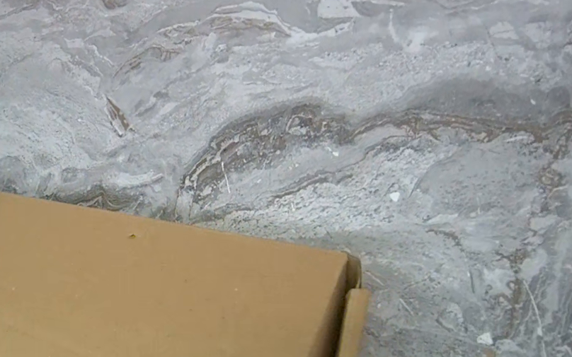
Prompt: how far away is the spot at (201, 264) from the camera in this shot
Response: I'd say 24cm.

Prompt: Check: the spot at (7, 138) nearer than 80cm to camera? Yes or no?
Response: yes

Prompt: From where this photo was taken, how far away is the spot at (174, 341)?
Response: The spot at (174, 341) sits about 20cm away.

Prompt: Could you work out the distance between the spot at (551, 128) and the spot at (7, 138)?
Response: 41cm

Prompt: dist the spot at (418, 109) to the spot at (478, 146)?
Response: About 4cm apart.

